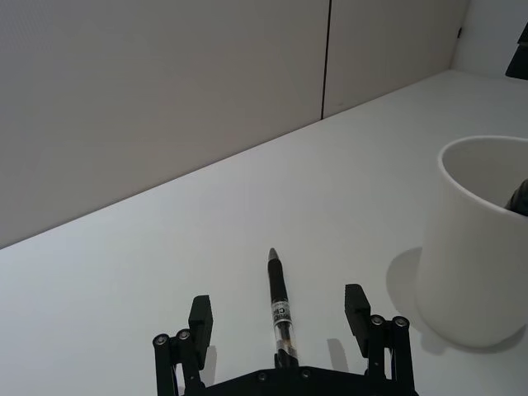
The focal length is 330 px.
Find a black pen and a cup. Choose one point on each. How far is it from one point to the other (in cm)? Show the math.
Black pen: pixel (283, 327), depth: about 21.8 cm
Cup: pixel (472, 278), depth: about 17.5 cm
Offset across the image: about 11.0 cm
Depth offset = 21.8 - 17.5 = 4.3 cm
Straight-line distance = sqrt(offset across the image^2 + depth offset^2) = sqrt(11.0^2 + 4.3^2) = 11.8 cm
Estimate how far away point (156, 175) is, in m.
0.367
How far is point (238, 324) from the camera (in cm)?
23.4
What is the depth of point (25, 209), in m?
0.293
